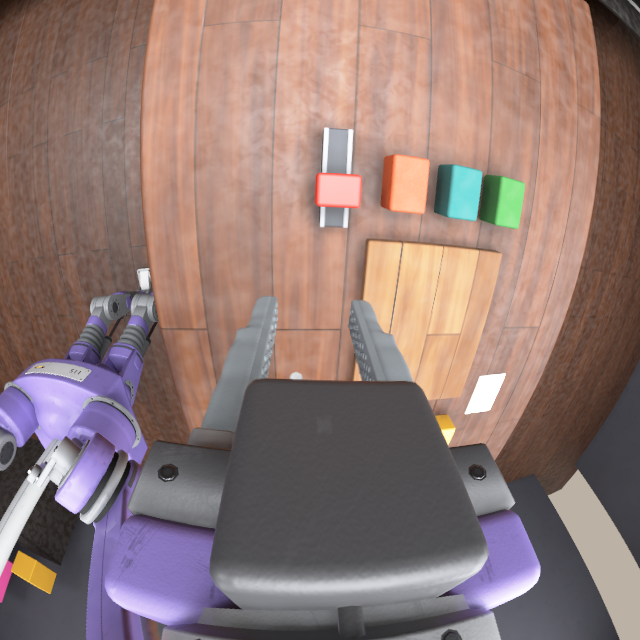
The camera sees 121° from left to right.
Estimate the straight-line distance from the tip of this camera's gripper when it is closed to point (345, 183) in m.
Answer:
0.297

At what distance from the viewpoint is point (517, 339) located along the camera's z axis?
638 mm

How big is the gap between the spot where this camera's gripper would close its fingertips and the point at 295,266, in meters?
0.363

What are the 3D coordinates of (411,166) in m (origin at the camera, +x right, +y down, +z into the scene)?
(0.137, -0.229, 0.397)

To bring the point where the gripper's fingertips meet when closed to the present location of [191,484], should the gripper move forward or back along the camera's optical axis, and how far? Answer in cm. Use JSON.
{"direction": "back", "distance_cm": 11.8}

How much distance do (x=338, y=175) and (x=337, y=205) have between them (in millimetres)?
44

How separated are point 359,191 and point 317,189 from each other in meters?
0.060

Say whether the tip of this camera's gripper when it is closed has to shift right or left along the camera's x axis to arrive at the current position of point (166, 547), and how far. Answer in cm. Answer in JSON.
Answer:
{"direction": "left", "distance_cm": 2.3}

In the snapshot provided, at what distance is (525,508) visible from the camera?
2.282 metres

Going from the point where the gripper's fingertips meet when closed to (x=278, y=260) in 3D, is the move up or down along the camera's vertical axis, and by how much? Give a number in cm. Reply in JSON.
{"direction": "up", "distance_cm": 9.8}

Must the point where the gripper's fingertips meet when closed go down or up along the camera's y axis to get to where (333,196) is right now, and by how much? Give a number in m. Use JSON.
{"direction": "up", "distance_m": 0.170}

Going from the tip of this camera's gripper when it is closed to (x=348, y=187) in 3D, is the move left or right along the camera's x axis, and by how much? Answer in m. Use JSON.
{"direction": "right", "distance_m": 0.044}

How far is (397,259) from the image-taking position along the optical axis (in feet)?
1.641

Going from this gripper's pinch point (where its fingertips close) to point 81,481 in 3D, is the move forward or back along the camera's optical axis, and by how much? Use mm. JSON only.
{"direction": "forward", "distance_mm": 22}

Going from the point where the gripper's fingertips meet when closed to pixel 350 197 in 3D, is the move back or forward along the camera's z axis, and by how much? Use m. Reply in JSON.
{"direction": "forward", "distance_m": 0.236}

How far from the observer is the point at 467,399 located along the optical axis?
711 mm

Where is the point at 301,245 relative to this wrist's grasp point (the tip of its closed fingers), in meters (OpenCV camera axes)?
(-0.028, -0.122, 0.333)

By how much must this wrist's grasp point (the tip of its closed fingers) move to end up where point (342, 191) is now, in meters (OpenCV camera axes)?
(0.035, -0.177, 0.232)

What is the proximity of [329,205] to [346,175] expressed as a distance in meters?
0.050

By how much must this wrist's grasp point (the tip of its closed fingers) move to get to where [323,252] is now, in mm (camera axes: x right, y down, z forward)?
(10, -111, 342)
